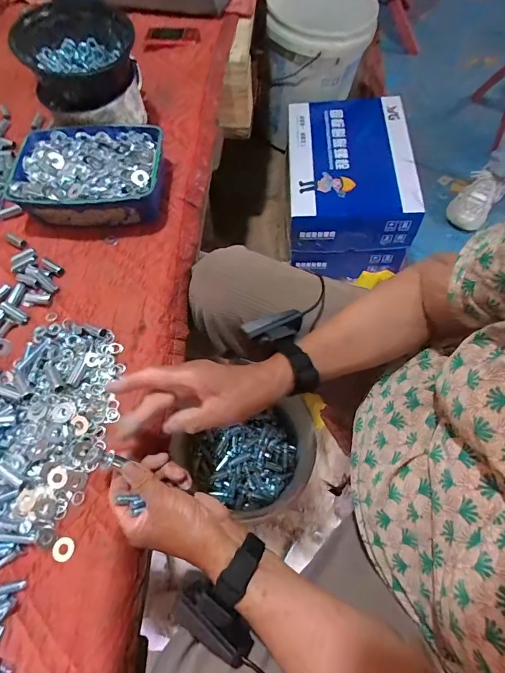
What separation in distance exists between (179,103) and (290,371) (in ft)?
1.715

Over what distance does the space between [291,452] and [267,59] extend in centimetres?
103.5

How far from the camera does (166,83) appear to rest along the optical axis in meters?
0.671

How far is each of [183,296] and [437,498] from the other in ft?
1.242

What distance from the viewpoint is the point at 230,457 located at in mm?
745

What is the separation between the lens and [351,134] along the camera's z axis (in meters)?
0.923

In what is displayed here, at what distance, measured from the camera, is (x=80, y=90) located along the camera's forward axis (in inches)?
21.20

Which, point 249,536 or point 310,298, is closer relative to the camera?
point 249,536

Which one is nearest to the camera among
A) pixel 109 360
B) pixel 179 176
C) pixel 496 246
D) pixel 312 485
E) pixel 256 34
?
pixel 496 246

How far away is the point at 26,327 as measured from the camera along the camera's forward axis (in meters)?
0.490

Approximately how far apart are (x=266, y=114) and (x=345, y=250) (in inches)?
22.41

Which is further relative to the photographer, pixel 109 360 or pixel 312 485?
pixel 312 485

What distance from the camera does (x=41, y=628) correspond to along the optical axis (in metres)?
0.356

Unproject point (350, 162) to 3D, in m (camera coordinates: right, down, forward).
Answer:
(0.231, -0.411, 0.901)

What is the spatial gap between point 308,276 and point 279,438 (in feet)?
1.347

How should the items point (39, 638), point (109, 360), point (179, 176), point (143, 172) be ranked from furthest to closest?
point (179, 176), point (143, 172), point (109, 360), point (39, 638)

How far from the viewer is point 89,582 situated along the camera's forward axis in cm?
36.5

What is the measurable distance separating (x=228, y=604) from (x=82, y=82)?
0.661 meters

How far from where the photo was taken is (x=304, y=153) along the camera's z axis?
0.907 meters

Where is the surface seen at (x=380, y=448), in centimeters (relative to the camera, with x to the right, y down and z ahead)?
(14.2, 12.4, 42.2)

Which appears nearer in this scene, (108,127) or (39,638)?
(39,638)

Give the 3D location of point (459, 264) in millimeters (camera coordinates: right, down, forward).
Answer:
(203, -70, 374)

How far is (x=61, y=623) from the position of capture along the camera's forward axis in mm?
357
